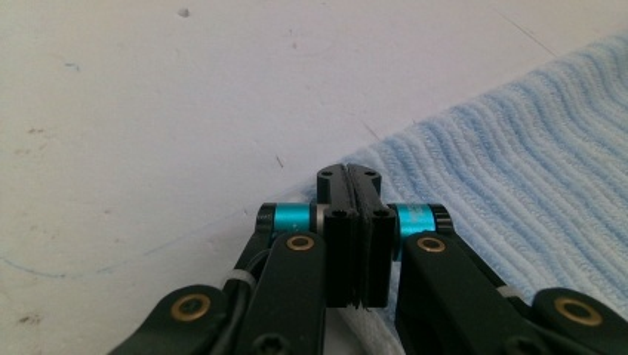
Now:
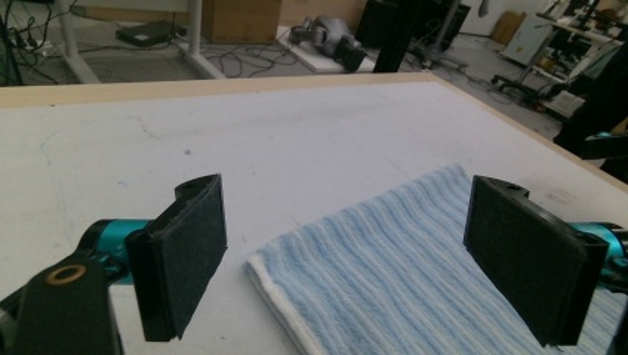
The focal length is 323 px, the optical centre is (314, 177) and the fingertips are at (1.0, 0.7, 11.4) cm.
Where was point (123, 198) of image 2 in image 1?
[76, 90]
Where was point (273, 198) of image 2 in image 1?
[329, 91]
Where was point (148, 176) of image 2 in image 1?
[120, 53]
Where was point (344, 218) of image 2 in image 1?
[459, 124]
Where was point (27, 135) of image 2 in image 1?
out of view
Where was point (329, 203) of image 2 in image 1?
[425, 95]
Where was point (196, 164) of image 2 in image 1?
[199, 32]
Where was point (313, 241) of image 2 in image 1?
[403, 172]
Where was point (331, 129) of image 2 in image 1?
out of view
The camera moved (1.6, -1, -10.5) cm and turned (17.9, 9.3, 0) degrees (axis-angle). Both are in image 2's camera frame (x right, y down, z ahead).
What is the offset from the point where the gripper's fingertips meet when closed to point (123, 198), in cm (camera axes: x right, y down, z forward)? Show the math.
Same point in image 1: (76, 90)
Lens distortion: small
Corrected for the turn = (76, 90) rotated by (-17.9, -9.3, 0) degrees = (-5, 188)
Disparity in x = -5 - 123 = -128 px
Pixels from centre = -5 - 314 = -319 px
Depth = (focal length * move right - pixels from centre * move ahead) / disparity = (323 * 1.6 - (-319) * (-10.5)) / (-128) = (516.8 - 3349.5) / (-128) = -2832.7 / (-128) = 22.1 cm
Right of the camera = (x - centre x) * depth / focal length = (123 - 314) * 22.1 / 323 = -13.1 cm
Down from the camera = (y - centre y) * depth / focal length = (198 - 177) * 22.1 / 323 = 1.4 cm
Offset = (right, down, depth) - fingertips = (-13.1, 1.4, 22.1) - (1.0, 0.7, 11.4) = (-14.1, 0.7, 10.7) cm
Between the fingers? no
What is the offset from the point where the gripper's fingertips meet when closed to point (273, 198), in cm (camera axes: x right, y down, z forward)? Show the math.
Same point in image 1: (329, 91)
Lens distortion: small
Corrected for the turn = (329, 91) rotated by (-17.9, -9.3, 0) degrees = (276, 194)
Disparity in y = 194 - 198 = -4 px, too small to triangulate
Depth by eye ≈ 25.6 cm
Right of the camera = (x - centre x) * depth / focal length = (273 - 314) * 25.6 / 323 = -3.2 cm
Down from the camera = (y - centre y) * depth / focal length = (198 - 177) * 25.6 / 323 = 1.7 cm
Offset = (right, down, depth) - fingertips = (-3.2, 1.7, 25.6) - (1.0, 0.7, 11.4) = (-4.2, 1.0, 14.2) cm
Between the fingers? no
